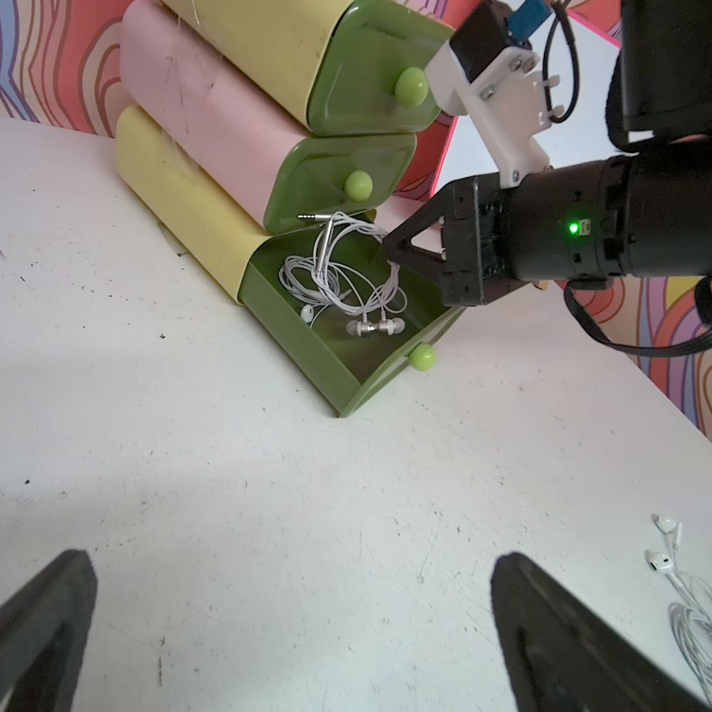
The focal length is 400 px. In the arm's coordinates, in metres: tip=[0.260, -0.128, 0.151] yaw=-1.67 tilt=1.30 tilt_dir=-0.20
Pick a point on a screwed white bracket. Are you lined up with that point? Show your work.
Screwed white bracket: at (501, 104)
Going straight down, the gripper lands at: (195, 682)
Gap right in the image ≈ 0.094 m
Gap up in the image ≈ 0.225 m
Image right, in the arm's axes = (cos(yaw), sin(yaw)) = (cos(-1.67), sin(-1.67)) = (-0.099, -0.995)
Image up, in the arm's axes = (-sin(yaw), cos(yaw)) = (0.995, -0.099)
Move = gap right * image right + gap up * image up = 0.094 * (-0.099, -0.995) + 0.225 * (0.995, -0.099) = (0.215, -0.116) m
Target = tip + move = (0.260, -0.128) + (0.215, -0.116) = (0.475, -0.244) m
Length of the move = sqrt(0.215^2 + (-0.116)^2) = 0.244 m
Lined up (within 0.02 m)? 0.244 >= 0.02, so no
